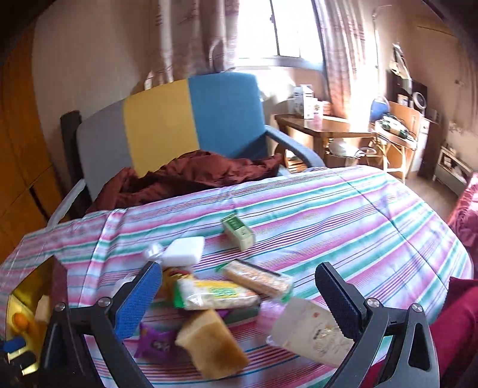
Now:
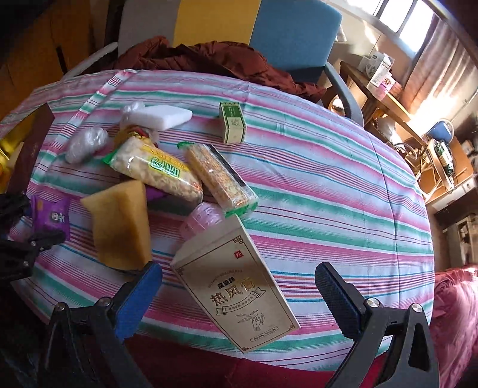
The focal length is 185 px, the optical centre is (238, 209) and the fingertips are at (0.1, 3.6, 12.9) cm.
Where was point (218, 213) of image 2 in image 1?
[277, 302]
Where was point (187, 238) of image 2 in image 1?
[264, 330]
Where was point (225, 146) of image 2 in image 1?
[245, 253]
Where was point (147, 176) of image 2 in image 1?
[215, 303]
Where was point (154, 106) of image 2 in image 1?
[172, 244]
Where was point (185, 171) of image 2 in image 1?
[236, 287]
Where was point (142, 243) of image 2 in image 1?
[240, 350]
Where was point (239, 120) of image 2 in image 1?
[245, 228]
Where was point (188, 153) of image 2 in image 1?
[227, 273]
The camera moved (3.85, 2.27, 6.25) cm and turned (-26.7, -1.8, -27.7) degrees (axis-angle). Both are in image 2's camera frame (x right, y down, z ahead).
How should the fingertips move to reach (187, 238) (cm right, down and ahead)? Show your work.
Same point in image 1: (264, 330)
Lens distortion: too large to triangulate
Depth by eye ~ 17.2 cm
Right of the camera ~ -4.9 cm
Down from the camera ~ 2.8 cm
Offset = (right, down, depth) - fingertips = (-4.9, 2.8, 17.2) - (0.1, 3.6, 12.9) = (-5.0, -0.8, 4.3) cm
Between the fingers? no
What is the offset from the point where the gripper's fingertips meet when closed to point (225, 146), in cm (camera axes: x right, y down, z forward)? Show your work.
Same point in image 1: (245, 253)
Lens distortion: small
With the camera's turn undone = (245, 253) rotated by (26.7, 1.8, 27.7) degrees = (250, 168)
Shift in x = 250 - 225 = 25 px
Pixels from centre = 250 - 238 = 12 px
Depth = (focal length * move right - pixels from centre * move ahead) / shift = (185 * 3.85 - 12 * 6.25) / 25 = (712.25 - 75) / 25 = 637.25 / 25 = 25.5 cm
Right of the camera ~ -1.8 cm
Down from the camera ~ -9.0 cm
Offset = (right, down, depth) - fingertips = (-1.8, -9.0, 25.5) - (0.1, 3.6, 12.9) = (-1.9, -12.6, 12.6) cm
Between the fingers? no
